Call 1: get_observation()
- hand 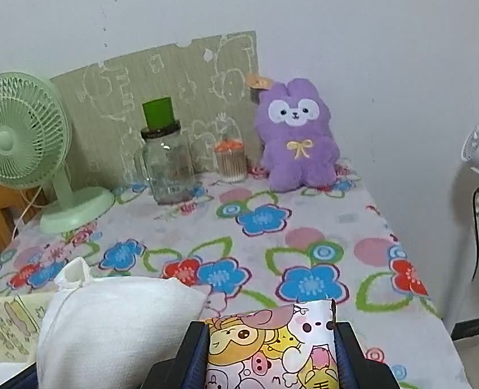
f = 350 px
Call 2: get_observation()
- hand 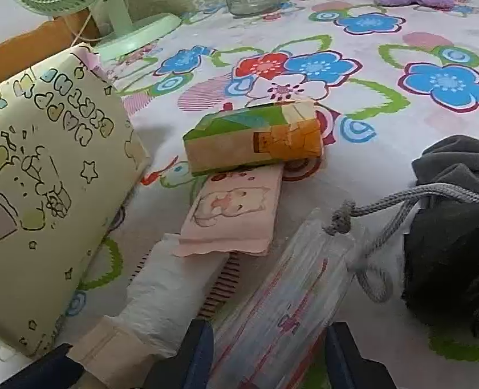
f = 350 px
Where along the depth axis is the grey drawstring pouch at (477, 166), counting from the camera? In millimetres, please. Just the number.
123
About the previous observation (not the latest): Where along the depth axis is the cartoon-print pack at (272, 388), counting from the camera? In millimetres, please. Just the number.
92
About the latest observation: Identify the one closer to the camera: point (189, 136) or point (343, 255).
point (343, 255)
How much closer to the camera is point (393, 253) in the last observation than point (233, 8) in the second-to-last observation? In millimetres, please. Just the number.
481
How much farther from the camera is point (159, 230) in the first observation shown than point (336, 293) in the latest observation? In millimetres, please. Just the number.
427
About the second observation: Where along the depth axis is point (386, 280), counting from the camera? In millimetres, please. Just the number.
132
